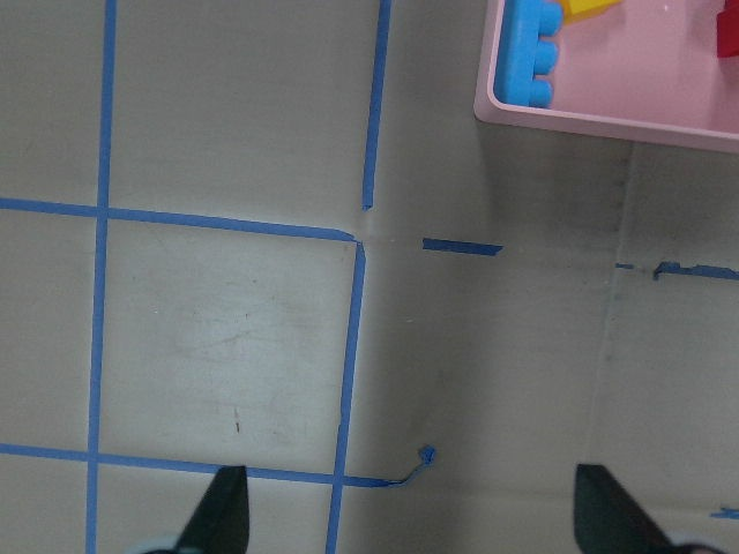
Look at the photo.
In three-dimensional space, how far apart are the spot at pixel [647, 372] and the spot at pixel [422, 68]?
35.3 centimetres
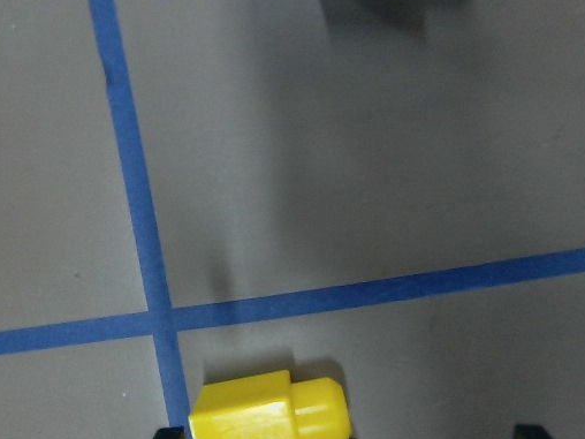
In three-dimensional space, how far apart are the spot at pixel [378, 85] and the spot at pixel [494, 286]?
9.4 centimetres
